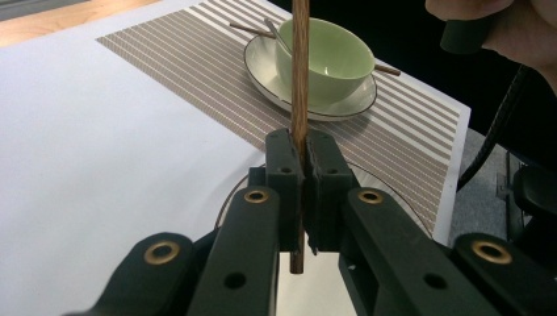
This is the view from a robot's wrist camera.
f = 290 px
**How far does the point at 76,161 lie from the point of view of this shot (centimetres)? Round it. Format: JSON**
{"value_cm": 25}

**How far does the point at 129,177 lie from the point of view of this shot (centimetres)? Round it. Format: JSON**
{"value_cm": 25}

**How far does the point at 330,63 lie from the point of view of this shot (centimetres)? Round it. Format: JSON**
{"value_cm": 39}

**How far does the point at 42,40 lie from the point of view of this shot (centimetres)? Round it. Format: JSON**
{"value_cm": 33}

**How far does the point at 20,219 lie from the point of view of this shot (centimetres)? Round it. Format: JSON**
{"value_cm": 21}

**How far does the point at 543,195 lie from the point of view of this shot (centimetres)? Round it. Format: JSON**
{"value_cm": 37}

